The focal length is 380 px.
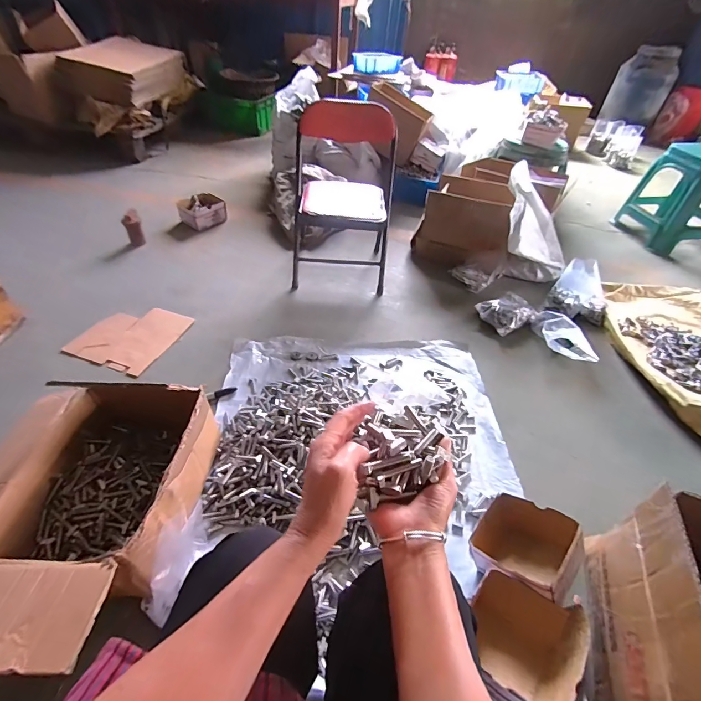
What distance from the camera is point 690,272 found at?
1651 millimetres

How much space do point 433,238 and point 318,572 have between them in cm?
124.6

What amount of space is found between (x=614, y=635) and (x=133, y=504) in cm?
83.0

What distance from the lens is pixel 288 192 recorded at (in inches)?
66.21

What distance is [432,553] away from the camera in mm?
339

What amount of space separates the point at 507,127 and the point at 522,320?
4.085 feet

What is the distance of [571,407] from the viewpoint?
107.1 centimetres

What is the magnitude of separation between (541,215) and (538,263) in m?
0.174

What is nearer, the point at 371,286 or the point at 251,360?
the point at 251,360

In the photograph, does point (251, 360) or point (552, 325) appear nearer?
point (251, 360)

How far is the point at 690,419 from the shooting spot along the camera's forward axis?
97.7cm

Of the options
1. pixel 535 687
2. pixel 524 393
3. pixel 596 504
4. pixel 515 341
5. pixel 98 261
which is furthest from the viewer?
pixel 98 261

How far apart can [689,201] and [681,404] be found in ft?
3.679

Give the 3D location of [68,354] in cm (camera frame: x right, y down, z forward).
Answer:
(-79.4, 1.0, 105.6)

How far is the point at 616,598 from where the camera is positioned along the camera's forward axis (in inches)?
23.65

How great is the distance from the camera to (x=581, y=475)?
0.960 m

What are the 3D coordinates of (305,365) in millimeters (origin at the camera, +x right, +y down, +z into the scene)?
(-128, 44, 1075)

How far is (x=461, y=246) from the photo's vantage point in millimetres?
1468

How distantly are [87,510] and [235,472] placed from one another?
0.258 meters

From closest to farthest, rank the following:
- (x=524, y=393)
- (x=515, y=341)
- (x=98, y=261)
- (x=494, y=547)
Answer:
(x=494, y=547) → (x=524, y=393) → (x=515, y=341) → (x=98, y=261)

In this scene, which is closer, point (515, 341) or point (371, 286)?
point (515, 341)

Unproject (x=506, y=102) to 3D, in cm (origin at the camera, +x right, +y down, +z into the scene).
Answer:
(85.8, -136.3, 206.5)

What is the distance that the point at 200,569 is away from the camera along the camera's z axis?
1.200 ft
